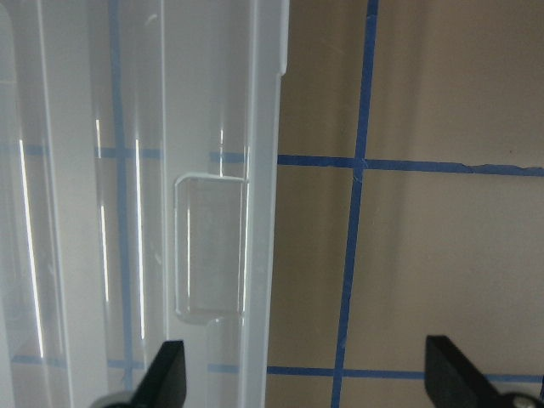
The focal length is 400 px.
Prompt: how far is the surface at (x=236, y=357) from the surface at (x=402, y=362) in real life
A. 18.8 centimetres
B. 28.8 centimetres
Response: A. 18.8 centimetres

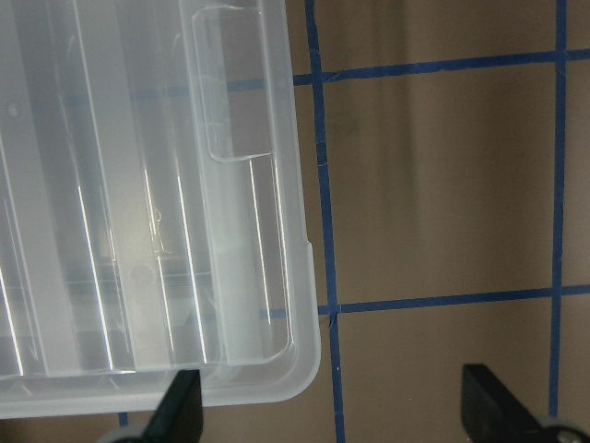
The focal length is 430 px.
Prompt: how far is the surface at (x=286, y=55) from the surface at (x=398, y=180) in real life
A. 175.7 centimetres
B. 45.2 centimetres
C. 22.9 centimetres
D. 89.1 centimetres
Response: C. 22.9 centimetres

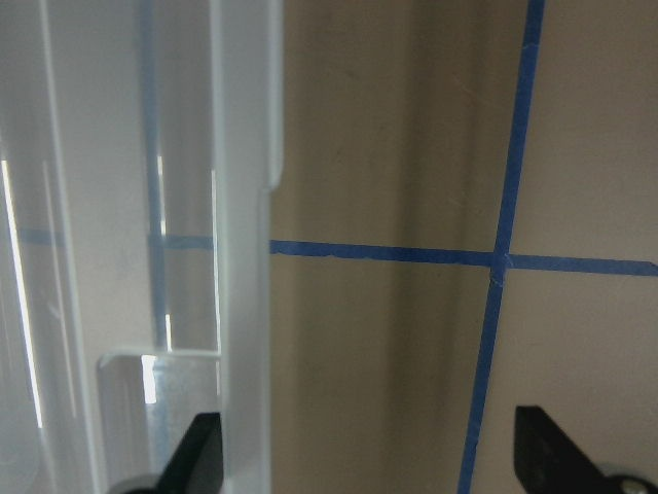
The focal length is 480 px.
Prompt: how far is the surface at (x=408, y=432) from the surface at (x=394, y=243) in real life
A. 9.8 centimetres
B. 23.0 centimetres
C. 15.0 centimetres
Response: C. 15.0 centimetres

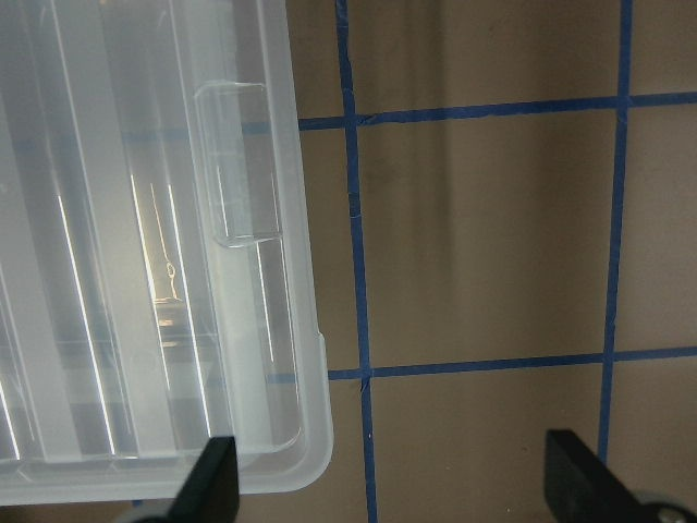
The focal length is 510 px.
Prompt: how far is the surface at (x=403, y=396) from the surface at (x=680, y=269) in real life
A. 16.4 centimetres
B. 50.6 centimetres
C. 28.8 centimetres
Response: C. 28.8 centimetres

